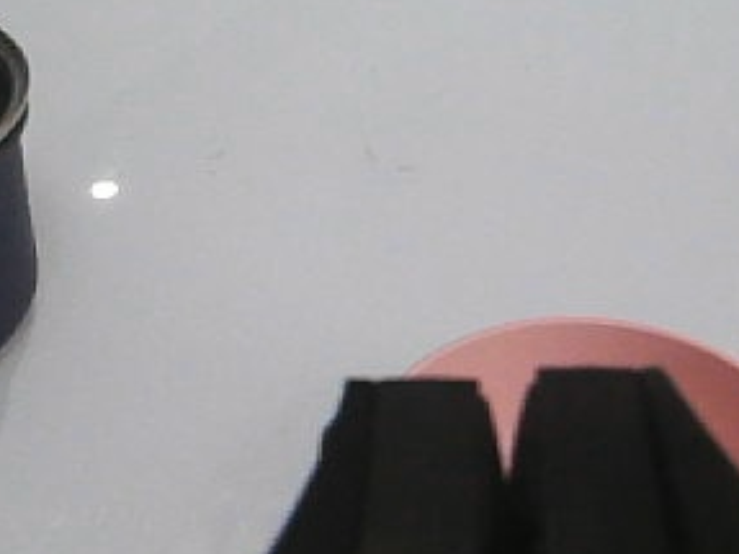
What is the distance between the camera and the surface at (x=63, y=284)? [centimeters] 53.9 cm.
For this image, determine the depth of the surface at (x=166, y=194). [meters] 0.598 m.
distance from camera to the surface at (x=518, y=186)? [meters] 0.602 m.
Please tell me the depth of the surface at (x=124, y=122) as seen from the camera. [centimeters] 65.6 cm.
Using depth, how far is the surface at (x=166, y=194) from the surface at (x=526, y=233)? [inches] 6.6 in.
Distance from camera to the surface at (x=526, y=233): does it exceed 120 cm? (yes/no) No.
